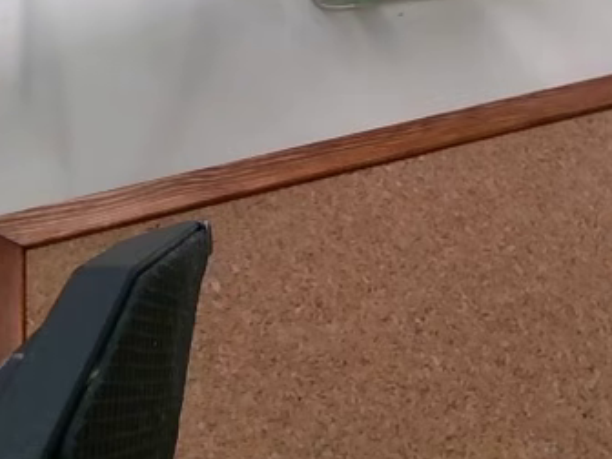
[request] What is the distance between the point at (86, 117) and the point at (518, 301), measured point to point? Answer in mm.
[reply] 207 mm.
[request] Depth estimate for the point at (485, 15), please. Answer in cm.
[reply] 35.5 cm.
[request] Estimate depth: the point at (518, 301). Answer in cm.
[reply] 23.5 cm.
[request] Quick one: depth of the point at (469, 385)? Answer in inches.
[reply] 8.6 in.
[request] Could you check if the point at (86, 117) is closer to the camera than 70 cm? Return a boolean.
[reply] True
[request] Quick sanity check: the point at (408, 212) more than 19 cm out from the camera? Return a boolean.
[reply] True
